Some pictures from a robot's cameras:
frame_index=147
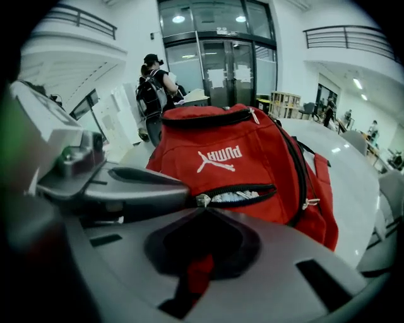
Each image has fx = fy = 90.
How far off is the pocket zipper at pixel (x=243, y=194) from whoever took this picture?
Close to 0.11 meters.
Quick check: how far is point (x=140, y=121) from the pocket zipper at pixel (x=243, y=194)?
Roughly 3.01 meters in a straight line.
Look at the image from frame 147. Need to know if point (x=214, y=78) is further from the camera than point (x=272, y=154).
yes
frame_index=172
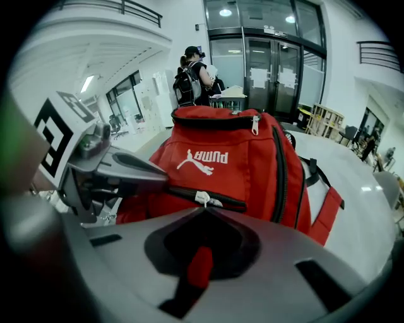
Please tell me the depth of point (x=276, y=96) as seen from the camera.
2.02 meters from the camera.
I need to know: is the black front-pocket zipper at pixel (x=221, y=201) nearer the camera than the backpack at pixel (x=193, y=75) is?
yes
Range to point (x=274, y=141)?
Looks like 0.13 meters.
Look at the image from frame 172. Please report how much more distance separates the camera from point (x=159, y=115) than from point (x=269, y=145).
2.51 meters more distance.
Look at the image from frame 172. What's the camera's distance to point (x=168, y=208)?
Roughly 0.13 meters.
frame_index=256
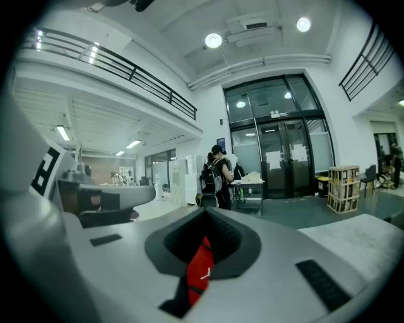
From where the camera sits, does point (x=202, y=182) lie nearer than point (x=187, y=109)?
yes
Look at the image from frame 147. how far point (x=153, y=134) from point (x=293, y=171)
They're about 1.24 meters apart.
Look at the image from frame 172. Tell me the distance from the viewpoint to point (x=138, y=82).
Depth: 2.52 meters.
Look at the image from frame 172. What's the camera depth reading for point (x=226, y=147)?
About 0.17 meters from the camera.
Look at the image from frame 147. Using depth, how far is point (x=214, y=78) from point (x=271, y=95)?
roughly 1.62 meters
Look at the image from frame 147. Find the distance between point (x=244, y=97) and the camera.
Approximately 2.61 meters.
